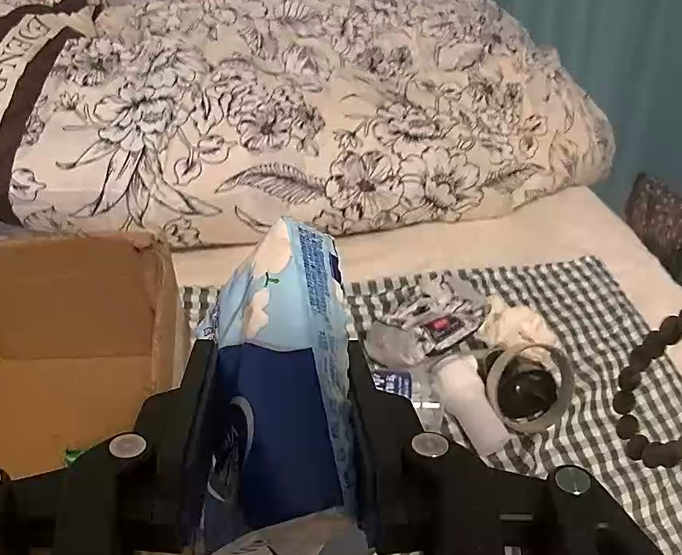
1. Who's farther from the camera here, the spot at <561, 299> or the spot at <399, 494>?
the spot at <561, 299>
2. Could you estimate how far the spot at <420, 53> is from the camera?
approximately 751 millimeters
3. What's the additional depth of the spot at <241, 161> compared with the spot at <274, 412>?
approximately 472 millimeters
